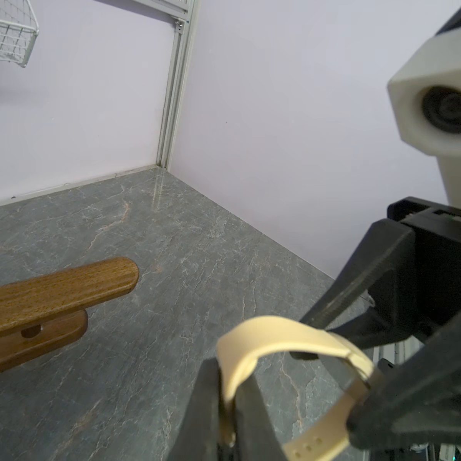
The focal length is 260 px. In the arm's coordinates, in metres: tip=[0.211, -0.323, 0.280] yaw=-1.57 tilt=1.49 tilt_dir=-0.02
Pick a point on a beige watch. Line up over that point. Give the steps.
Beige watch: at (234, 348)
Where the gripper would land: (218, 373)
Error right in the picture ≈ -0.001 m
Error up in the picture ≈ -0.003 m
Picture right, in the arm's axes = (cos(yaw), sin(yaw)) = (cos(-1.57), sin(-1.57)) = (0.001, -1.000)
Picture up, in the arm's axes = (-sin(yaw), cos(yaw)) = (1.000, 0.001)
Move = error right × picture right + error up × picture up = -0.001 × (0.001, -1.000) + (-0.003) × (1.000, 0.001) = (-0.003, 0.001) m
Goal = tip + move = (0.211, -0.323) + (-0.003, 0.001) = (0.208, -0.322) m
Distance to move = √((-0.003)² + 0.001²) = 0.003 m
Already lined up (within 0.02 m)? 0.003 < 0.02, so yes
